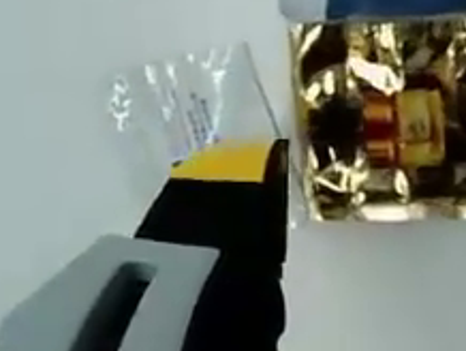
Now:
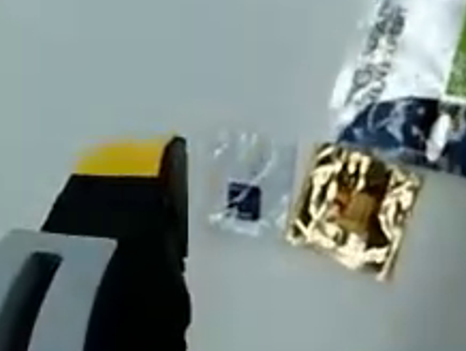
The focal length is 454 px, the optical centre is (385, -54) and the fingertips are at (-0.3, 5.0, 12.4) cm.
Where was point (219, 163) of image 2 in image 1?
[136, 136]
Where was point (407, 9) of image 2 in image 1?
out of view
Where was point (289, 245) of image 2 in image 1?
[324, 224]
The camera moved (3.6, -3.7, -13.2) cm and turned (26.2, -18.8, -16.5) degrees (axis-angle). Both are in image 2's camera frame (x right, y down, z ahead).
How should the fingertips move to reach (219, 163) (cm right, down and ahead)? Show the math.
Same point in image 1: (136, 136)
Lens distortion: too large to triangulate
Estimated depth ≈ 24.9 cm
Right of the camera ≈ -10.5 cm
Down from the camera ≈ 13.7 cm
Offset = (right, down, depth) - fingertips = (-10.5, 13.7, 24.9) - (-0.3, 5.0, 12.4) = (-10.2, 8.7, 12.5) cm
Would closing now pinch that exact spot? no
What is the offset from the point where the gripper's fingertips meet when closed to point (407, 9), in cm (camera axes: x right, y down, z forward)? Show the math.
Same point in image 1: out of view, so can't triangulate
Estimated depth ≈ 27.6 cm
Right of the camera = (x - centre x) × depth / focal length = (407 - 385) × 27.6 / 454 = 1.3 cm
Down from the camera = (y - centre y) × depth / focal length = (9 - (-54)) × 27.6 / 454 = 3.8 cm
Offset = (right, down, depth) - fingertips = (1.3, 3.8, 27.6) - (-0.3, 5.0, 12.4) = (1.6, -1.2, 15.2) cm
Would closing now pinch that exact spot? no
